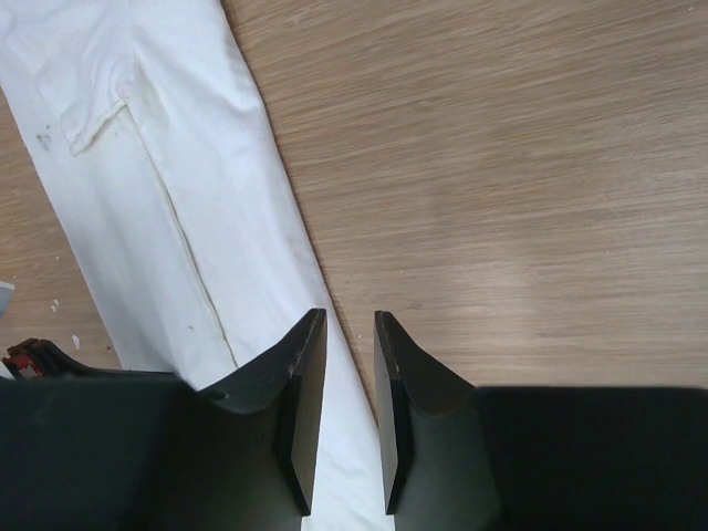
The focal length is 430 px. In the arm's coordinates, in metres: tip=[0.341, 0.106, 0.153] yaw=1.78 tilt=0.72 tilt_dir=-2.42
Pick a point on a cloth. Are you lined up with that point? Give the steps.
Cloth: pixel (136, 104)
Spot straight below the gripper: (438, 242)
Error right in the image ~ -0.226 m
Error up in the image ~ 0.089 m
Image right, in the arm's axes = (cos(yaw), sin(yaw)) = (cos(1.78), sin(1.78)) = (-0.208, 0.978)
Image up, in the arm's axes = (-sin(yaw), cos(yaw)) = (-0.978, -0.208)
Move = error right * image right + error up * image up = -0.226 * (-0.208, 0.978) + 0.089 * (-0.978, -0.208) = (-0.040, -0.240) m
Target = tip + move = (0.341, 0.106) + (-0.040, -0.240) = (0.301, -0.134) m
Distance to move = sqrt((-0.040)**2 + (-0.240)**2) = 0.243 m
Lined up (within 0.02 m)? 0.243 >= 0.02, so no
